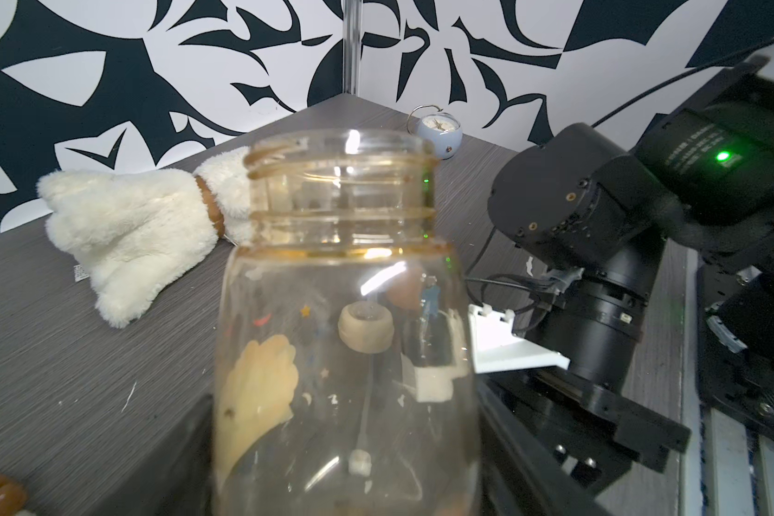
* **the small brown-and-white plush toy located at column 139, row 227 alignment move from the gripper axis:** Left by 20 cm, then down by 5 cm.
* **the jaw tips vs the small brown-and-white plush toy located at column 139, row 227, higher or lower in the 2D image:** Lower.
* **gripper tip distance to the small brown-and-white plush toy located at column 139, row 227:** 30 cm.
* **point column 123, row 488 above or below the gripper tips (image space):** Below.
